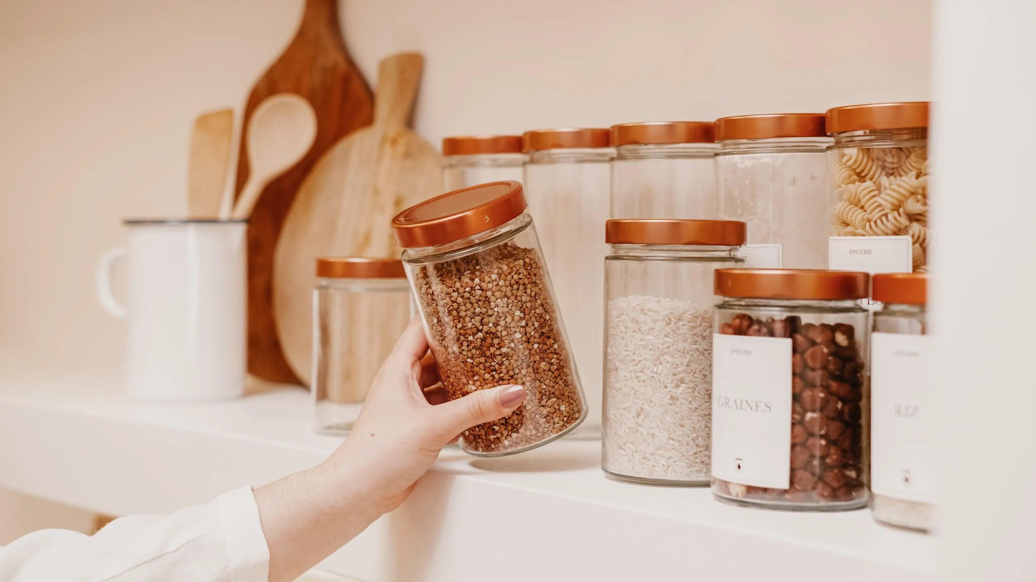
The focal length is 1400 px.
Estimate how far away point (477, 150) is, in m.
1.084
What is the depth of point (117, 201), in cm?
152.9
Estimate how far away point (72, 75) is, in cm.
156.7
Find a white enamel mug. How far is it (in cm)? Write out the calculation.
Location: (181, 306)
Opposite edges: (173, 220), (190, 400)
Size in pixels = √((190 − 173)² + (400 − 220)²) = 181 px
Real size ≈ 16.0 cm
Depth = focal length × real size / size in pixels = 1400 × 16.0 / 181 = 123.8 cm
